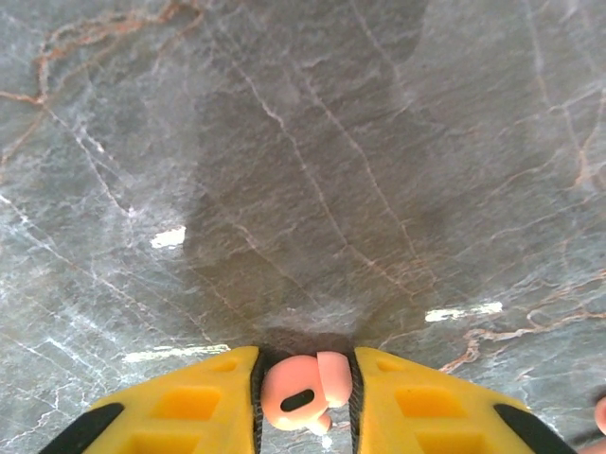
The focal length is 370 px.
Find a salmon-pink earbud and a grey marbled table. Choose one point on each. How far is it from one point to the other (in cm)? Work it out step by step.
Salmon-pink earbud: at (303, 397), depth: about 8.4 cm
Grey marbled table: at (312, 190), depth: about 6.7 cm
Offset across the image: about 4.6 cm
Depth offset = 8.4 - 6.7 = 1.7 cm
Distance = sqrt(offset across the image^2 + depth offset^2) = sqrt(4.6^2 + 1.7^2) = 4.9 cm
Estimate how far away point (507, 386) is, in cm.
9.5
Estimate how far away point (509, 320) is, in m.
0.082
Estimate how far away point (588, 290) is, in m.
0.077
